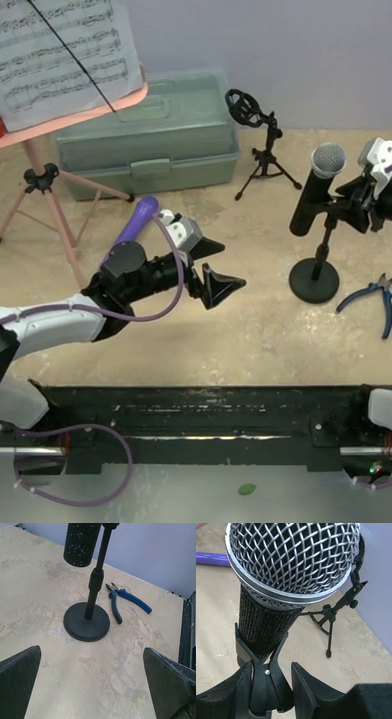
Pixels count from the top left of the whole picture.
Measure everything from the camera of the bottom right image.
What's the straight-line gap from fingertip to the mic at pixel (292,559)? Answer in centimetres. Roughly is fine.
10
